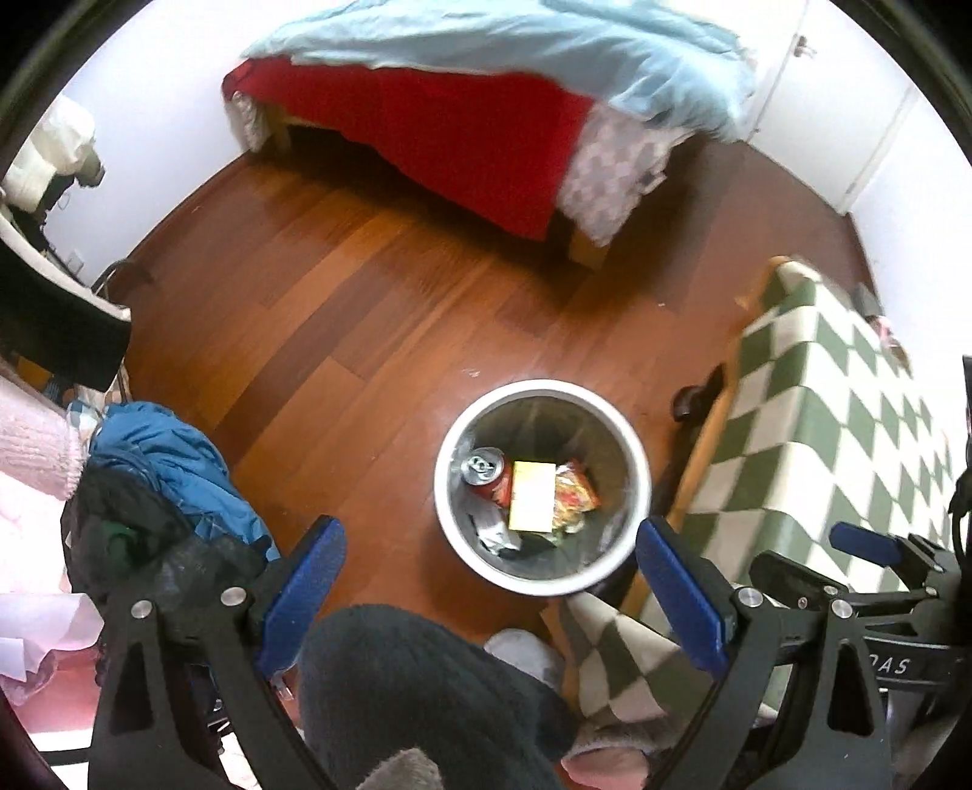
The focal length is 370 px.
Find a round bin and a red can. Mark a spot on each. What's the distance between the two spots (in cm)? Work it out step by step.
Round bin: pixel (548, 420), depth ≈ 50.8 cm
Red can: pixel (487, 473), depth ≈ 48.2 cm
Offset across the image ≈ 10.7 cm
Depth offset = 50.8 − 48.2 = 2.6 cm
Total distance = √(offset across the image² + depth offset²) = √(10.7² + 2.6²) = 11.0 cm
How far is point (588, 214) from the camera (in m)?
0.659
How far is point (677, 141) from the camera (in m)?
0.508
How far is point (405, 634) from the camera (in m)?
0.244
